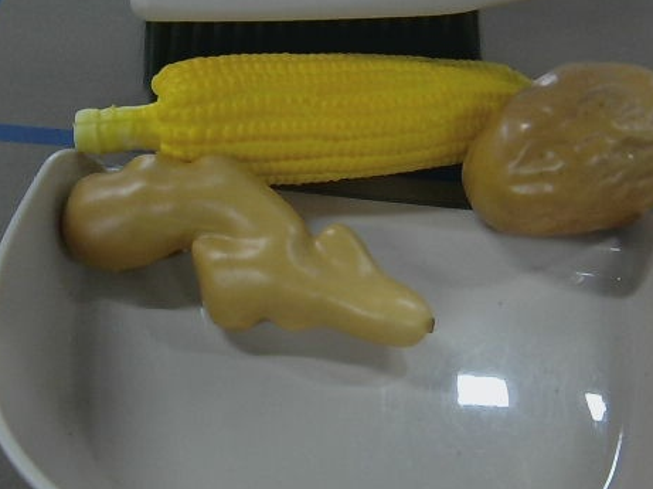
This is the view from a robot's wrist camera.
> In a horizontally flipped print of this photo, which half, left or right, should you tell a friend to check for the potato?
left
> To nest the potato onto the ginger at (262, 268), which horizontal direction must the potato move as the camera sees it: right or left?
left
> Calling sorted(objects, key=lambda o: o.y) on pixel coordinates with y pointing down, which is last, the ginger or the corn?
the ginger
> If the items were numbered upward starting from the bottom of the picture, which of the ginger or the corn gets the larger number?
the corn
